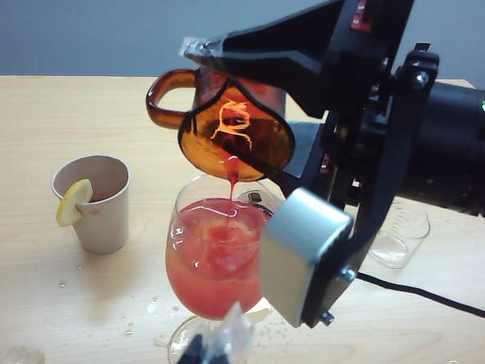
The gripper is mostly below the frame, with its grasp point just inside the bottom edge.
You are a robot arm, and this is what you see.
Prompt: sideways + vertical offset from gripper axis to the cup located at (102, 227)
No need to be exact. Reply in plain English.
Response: The alignment correction needed for the cup located at (102, 227) in gripper coordinates is 14 centimetres to the left and 14 centimetres down.

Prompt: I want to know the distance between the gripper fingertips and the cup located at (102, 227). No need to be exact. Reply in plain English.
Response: Right now, the cup located at (102, 227) is 33 centimetres from the gripper tips.

